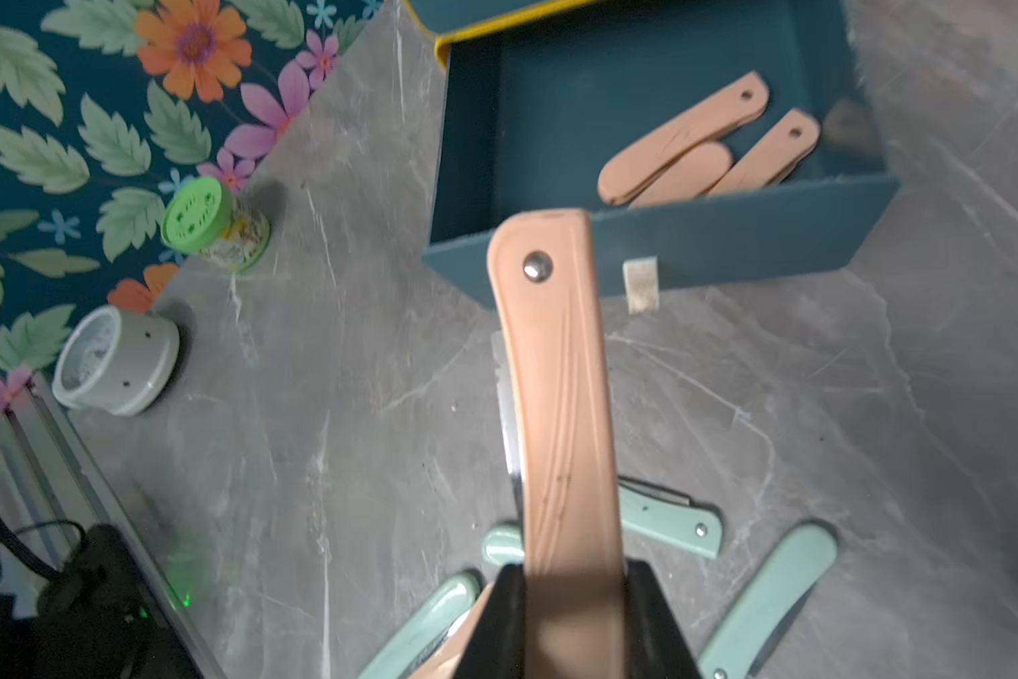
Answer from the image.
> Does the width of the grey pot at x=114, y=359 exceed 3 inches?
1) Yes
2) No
1)
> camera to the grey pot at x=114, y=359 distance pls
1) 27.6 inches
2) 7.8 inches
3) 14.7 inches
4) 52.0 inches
3)
